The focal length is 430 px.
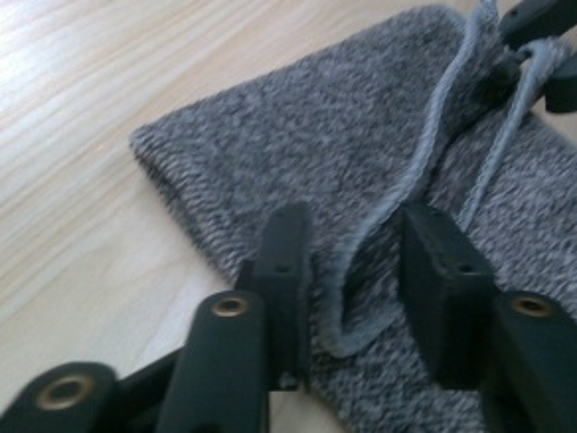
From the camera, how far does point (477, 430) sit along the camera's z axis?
0.09m

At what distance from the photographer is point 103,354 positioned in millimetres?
117

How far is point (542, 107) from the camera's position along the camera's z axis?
0.19 meters

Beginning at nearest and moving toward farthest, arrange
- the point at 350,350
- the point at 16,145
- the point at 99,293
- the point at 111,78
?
the point at 350,350 → the point at 99,293 → the point at 16,145 → the point at 111,78

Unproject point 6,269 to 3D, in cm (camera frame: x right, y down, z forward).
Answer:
(-8.0, 1.5, 12.6)

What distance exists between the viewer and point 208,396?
0.05 metres

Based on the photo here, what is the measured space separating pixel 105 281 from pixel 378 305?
0.257ft

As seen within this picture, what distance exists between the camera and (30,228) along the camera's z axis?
0.13m

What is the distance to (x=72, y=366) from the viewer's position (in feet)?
0.20

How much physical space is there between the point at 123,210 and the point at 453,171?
0.381 ft

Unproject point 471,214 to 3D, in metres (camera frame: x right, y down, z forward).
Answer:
(0.061, -0.001, 0.140)

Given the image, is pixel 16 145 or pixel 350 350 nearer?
pixel 350 350

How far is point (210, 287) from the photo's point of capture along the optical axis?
124mm

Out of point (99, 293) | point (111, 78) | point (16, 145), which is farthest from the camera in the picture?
point (111, 78)

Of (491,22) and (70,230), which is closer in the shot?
(70,230)

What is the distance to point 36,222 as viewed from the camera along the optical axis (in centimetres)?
13.4

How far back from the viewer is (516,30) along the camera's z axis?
157 mm

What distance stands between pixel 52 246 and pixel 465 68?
154 mm

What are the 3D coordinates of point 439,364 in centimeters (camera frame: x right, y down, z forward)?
(2.7, 2.6, 7.5)

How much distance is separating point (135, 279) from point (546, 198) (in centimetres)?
14.1

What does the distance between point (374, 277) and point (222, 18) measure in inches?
5.61

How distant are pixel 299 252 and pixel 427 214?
0.03 metres

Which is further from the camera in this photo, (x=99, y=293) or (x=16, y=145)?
(x=16, y=145)
